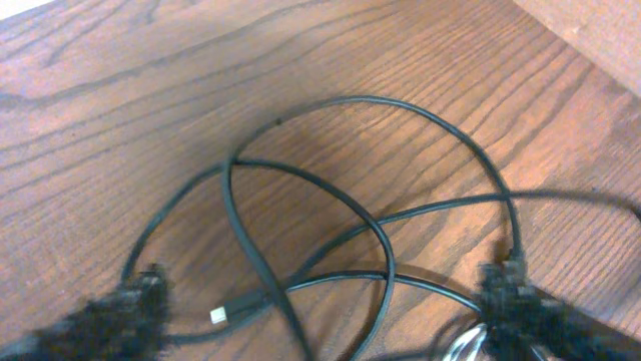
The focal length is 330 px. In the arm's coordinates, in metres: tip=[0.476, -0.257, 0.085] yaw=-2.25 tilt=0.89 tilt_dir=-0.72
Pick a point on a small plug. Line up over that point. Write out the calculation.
Small plug: at (229, 311)
Where the gripper would land: (308, 317)
Offset right in the picture: about -0.042 m
Offset up in the picture: about 0.002 m
Picture right, in the arm's axes = (cos(yaw), sin(yaw)) = (cos(-2.25), sin(-2.25)) = (-0.628, -0.778)
Picture up, in the arm's axes = (-sin(yaw), cos(yaw)) = (0.778, -0.628)
Move = offset right * picture right + offset up * picture up = -0.042 * (-0.628, -0.778) + 0.002 * (0.778, -0.628) = (0.028, 0.031) m
Target = tip + move = (0.476, -0.257) + (0.028, 0.031) = (0.504, -0.226) m
Length of the move = sqrt(0.028^2 + 0.031^2) = 0.042 m
Already lined up (within 0.02 m)? 0.042 >= 0.02, so no
